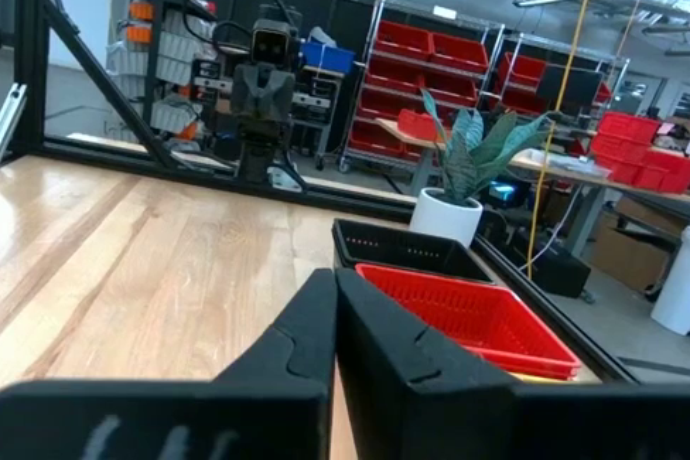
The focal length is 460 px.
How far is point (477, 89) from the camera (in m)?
4.199
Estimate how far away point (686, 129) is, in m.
2.954
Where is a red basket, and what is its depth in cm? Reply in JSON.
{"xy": [475, 312], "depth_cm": 42.0}
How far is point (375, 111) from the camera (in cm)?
421.4
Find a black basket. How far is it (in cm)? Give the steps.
Location: (368, 242)
Edges: (334, 241), (480, 268)
Apparent size = √((480 − 334)² + (268 − 241)²) = 148 px
Physical size ≈ 16.4 cm
Depth = focal length × physical size / apparent size = 460 × 16.4 / 148 = 51.0 cm
